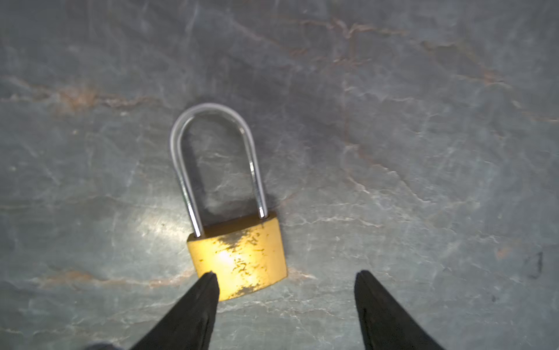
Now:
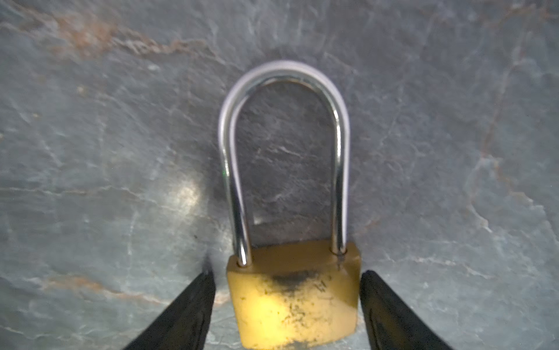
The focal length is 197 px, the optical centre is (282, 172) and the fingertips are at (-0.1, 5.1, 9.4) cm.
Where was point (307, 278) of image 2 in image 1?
[242, 236]
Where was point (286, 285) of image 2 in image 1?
[229, 244]
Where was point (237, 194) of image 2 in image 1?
[186, 186]
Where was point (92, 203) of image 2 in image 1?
[83, 209]
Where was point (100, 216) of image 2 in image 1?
[89, 218]
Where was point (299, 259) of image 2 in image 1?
[237, 226]
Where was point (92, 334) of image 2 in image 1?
[83, 322]
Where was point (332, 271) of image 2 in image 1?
[258, 229]
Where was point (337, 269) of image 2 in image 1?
[261, 227]
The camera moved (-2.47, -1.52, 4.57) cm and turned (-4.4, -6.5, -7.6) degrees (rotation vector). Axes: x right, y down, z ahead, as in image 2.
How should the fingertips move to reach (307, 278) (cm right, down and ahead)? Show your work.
Match in image 1: (242, 236)
Lens distortion: small
Corrected for the turn = (242, 236) rotated by (4.4, 6.5, 7.6) degrees = (259, 215)
Disparity in y = 215 − 278 = -63 px
Pixels from centre = 215 − 172 = 43 px
Depth = (focal length × move down − pixels from centre × move ahead) / disparity = (197 × (-1.52) − 43 × 4.57) / (-63) = (-299.44 − 196.51) / (-63) = -495.95 / (-63) = 7.9 cm
Right of the camera ≈ 1.0 cm
Down from the camera ≈ 4.0 cm
From the fingertips = (right, down, depth) − fingertips = (1.0, 4.0, 7.9) − (-0.1, 5.1, 9.4) = (1.1, -1.1, -1.5) cm
Between the fingers? maybe
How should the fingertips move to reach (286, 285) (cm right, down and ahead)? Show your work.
Match in image 1: (229, 244)
Lens distortion: small
Corrected for the turn = (229, 244) rotated by (4.4, 6.5, 7.6) degrees = (246, 220)
Disparity in y = 220 − 285 = -65 px
Pixels from centre = 220 − 172 = 48 px
Depth = (focal length × move down − pixels from centre × move ahead) / disparity = (197 × (-1.52) − 48 × 4.57) / (-65) = (-299.44 − 219.36) / (-65) = -518.8 / (-65) = 8.0 cm
Right of the camera ≈ 0.2 cm
Down from the camera ≈ 4.3 cm
From the fingertips = (right, down, depth) − fingertips = (0.2, 4.3, 8.0) − (-0.1, 5.1, 9.4) = (0.3, -0.8, -1.4) cm
Between the fingers? maybe
